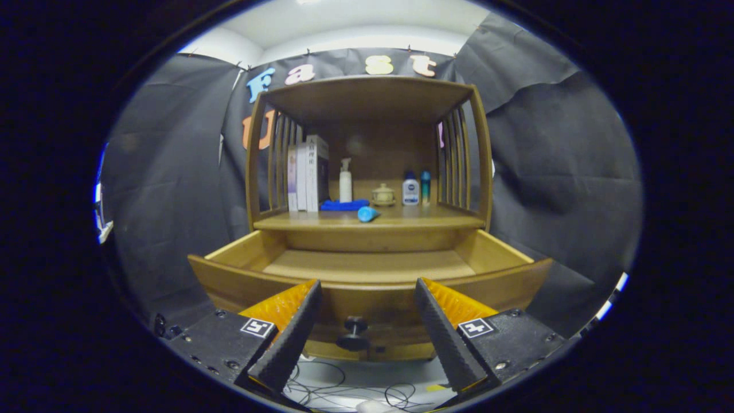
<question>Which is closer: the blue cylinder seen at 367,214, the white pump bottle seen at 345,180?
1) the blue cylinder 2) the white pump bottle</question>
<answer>1</answer>
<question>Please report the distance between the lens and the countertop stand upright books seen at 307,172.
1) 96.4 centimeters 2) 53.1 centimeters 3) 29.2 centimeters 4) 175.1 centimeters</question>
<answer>2</answer>
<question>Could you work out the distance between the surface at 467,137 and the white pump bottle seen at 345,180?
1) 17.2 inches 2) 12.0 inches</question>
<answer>1</answer>
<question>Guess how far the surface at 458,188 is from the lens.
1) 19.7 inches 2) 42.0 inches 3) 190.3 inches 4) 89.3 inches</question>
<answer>1</answer>
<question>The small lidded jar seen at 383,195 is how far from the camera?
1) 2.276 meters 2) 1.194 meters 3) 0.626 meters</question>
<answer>3</answer>
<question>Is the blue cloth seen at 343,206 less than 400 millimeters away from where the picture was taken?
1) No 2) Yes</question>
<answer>1</answer>
